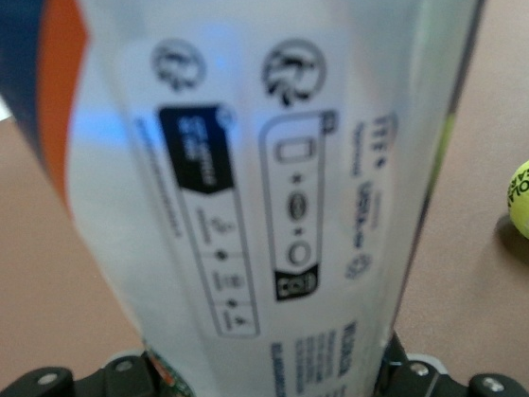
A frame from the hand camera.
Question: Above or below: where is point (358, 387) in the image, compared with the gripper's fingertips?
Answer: below

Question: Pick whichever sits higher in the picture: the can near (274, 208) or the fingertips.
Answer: the can near (274, 208)

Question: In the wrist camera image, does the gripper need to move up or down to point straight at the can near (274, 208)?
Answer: up

